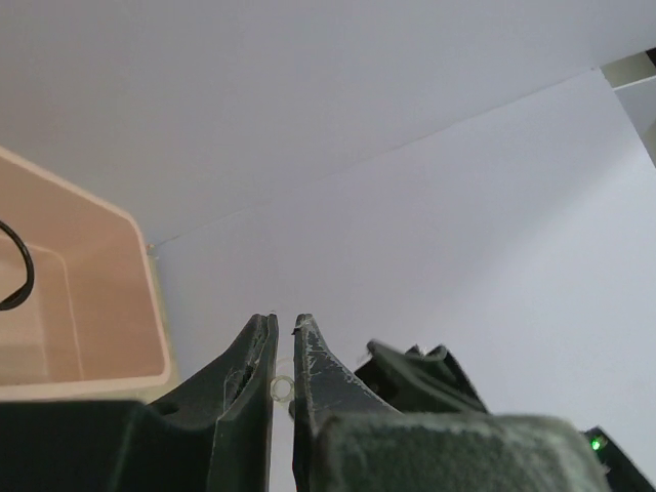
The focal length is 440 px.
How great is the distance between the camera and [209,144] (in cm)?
62.9

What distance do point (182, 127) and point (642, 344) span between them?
0.759 meters

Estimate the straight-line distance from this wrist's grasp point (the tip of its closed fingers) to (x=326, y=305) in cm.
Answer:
65.5

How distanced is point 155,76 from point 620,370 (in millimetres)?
778

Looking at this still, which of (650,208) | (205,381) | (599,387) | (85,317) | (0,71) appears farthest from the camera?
(650,208)

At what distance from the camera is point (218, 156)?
0.664 m

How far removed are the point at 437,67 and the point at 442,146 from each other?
217 mm

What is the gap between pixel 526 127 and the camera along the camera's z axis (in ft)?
2.694

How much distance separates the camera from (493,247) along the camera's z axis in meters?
0.774

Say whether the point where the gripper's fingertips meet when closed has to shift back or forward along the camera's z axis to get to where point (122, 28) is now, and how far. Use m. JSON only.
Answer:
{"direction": "forward", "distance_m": 0.263}

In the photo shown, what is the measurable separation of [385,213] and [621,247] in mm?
392

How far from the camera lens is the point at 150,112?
1.724 ft

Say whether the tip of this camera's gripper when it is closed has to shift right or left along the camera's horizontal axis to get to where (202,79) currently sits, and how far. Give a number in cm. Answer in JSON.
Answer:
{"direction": "left", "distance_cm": 13.3}

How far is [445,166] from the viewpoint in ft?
2.718

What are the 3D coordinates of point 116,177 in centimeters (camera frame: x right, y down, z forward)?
(-31.0, -10.0, 62.8)

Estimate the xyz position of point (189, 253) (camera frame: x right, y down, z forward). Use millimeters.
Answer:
(-281, 15, 876)

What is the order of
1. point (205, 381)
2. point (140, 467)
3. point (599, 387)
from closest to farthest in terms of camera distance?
point (140, 467) < point (205, 381) < point (599, 387)

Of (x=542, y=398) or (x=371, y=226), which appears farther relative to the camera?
(x=371, y=226)

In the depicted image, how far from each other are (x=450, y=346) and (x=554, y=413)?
18.0cm

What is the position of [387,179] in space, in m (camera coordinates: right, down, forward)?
(0.112, -0.125, 0.842)

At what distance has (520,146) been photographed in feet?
2.671

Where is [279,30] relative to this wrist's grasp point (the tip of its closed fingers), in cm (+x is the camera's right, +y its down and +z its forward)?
(-3.9, -26.1, 33.0)

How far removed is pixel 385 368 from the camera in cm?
21.9

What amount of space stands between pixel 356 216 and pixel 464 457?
80.6cm

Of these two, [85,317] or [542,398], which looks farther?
[542,398]

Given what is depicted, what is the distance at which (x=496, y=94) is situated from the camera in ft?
2.551
